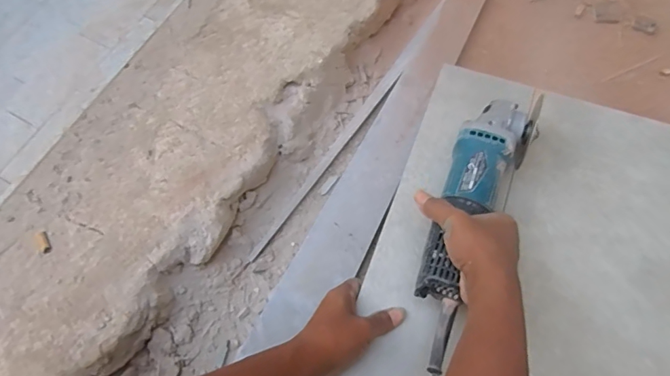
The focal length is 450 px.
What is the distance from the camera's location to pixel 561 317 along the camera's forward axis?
1.572 feet

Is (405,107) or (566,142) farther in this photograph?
(405,107)

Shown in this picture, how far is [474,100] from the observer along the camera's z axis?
58.6 centimetres

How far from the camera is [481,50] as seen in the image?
27.97 inches

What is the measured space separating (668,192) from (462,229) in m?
0.304

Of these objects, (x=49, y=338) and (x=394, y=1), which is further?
(x=394, y=1)

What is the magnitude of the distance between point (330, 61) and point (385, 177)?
0.620ft

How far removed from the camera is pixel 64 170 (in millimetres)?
608

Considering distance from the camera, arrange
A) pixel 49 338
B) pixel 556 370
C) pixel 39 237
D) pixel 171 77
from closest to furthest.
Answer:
1. pixel 556 370
2. pixel 49 338
3. pixel 39 237
4. pixel 171 77

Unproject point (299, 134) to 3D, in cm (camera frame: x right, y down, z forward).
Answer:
(-5.1, -7.8, 64.2)

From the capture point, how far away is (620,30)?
705 millimetres

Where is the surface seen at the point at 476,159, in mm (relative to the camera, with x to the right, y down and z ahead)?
(152, -31, 476)

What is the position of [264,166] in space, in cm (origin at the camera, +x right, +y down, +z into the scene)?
(-9.4, -2.9, 59.9)

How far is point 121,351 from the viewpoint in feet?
1.731

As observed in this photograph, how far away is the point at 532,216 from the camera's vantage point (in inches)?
20.61

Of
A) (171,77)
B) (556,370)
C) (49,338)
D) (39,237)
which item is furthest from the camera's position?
(171,77)

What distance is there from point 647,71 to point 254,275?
668 mm

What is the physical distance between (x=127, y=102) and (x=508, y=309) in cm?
56.2

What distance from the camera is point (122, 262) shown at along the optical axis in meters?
0.549

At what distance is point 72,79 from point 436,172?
71.6cm

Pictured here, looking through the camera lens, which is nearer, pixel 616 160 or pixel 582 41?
pixel 616 160

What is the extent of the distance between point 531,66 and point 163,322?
64.9cm

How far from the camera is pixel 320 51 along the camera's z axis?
0.650 m
